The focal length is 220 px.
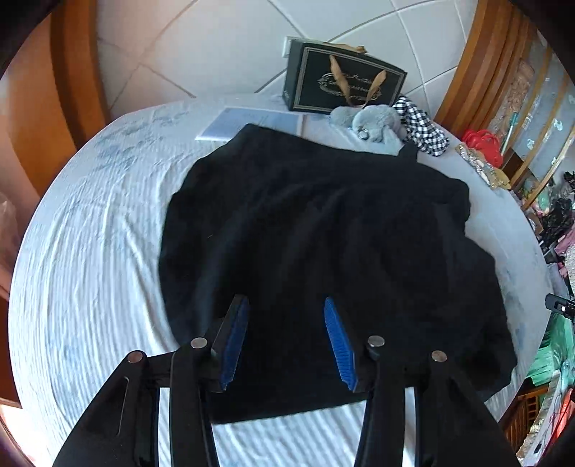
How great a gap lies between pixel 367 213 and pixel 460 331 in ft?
0.73

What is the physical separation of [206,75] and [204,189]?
22.57 inches

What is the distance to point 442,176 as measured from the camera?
365mm

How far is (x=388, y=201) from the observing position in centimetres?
32.5

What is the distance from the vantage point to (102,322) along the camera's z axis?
17.7cm

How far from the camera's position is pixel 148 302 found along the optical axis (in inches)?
7.97

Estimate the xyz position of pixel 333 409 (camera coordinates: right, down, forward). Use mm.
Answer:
(48, 164, 170)

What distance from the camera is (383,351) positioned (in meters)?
0.07

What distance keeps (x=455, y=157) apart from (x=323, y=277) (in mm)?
663

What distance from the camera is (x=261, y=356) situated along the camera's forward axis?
0.19 meters

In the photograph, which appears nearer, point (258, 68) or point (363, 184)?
point (363, 184)

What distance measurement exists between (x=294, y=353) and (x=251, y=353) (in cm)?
4.2

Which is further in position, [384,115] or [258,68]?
[258,68]

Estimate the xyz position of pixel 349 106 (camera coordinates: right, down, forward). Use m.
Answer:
(0.159, -0.341, 0.459)

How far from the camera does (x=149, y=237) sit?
0.24 metres

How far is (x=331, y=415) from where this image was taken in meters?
0.17

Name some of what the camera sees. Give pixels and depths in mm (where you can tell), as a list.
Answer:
- dark gift bag [341,83]: 384 mm
- grey plush toy [366,124]: 404 mm
- bed [90,251]
- black garment [323,230]: 276 mm

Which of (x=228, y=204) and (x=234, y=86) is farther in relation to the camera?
(x=234, y=86)
